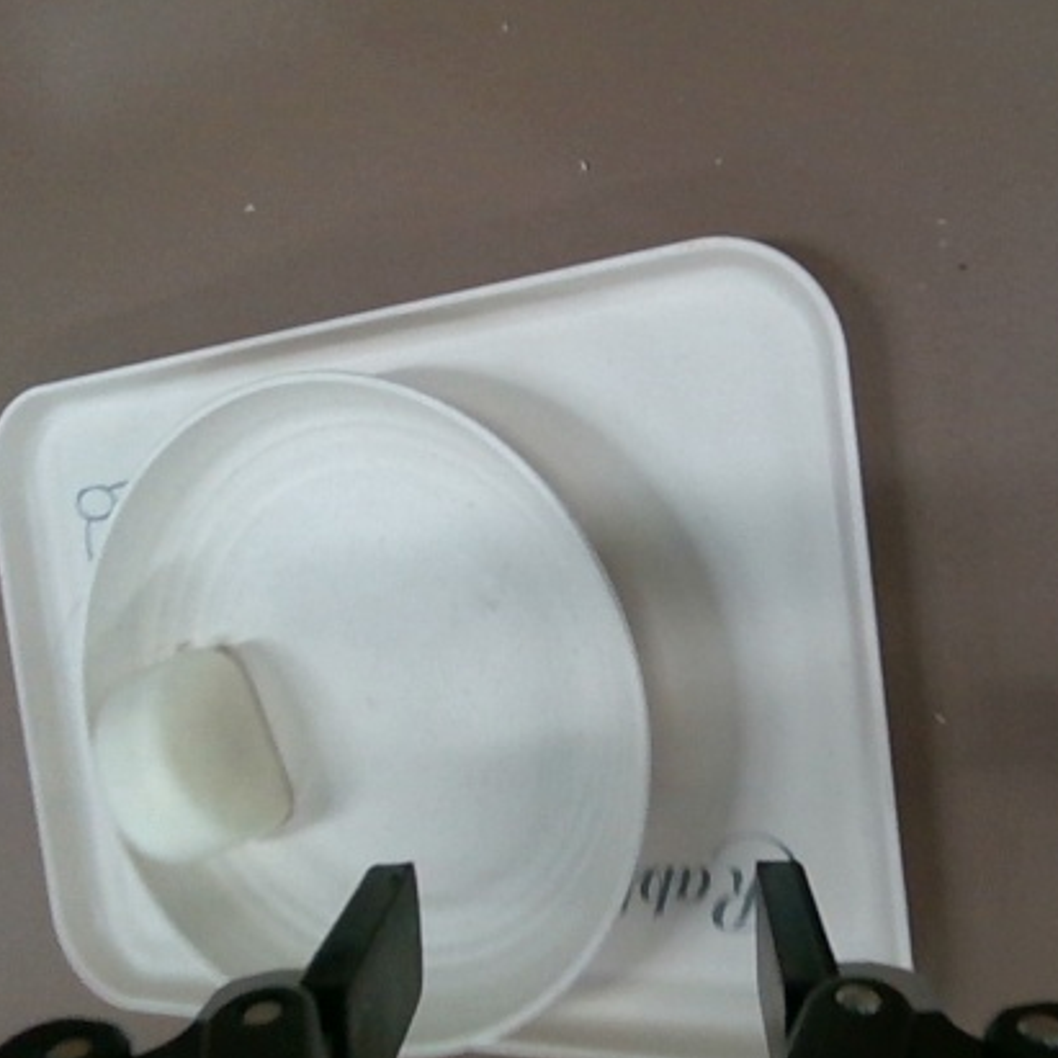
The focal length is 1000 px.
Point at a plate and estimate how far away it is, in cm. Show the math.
Pixel: (418, 611)
Edges: (263, 381), (476, 1043)
Span in the image = √((476 - 263)² + (1043 - 381)²) = 695 px
Actual span ≈ 20.4 cm
Distance from the camera = focal length · actual span / span in the image = 1000 · 20.4 / 695 = 29.4 cm
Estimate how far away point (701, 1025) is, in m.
0.280
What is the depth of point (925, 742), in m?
0.255
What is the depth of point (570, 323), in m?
0.274
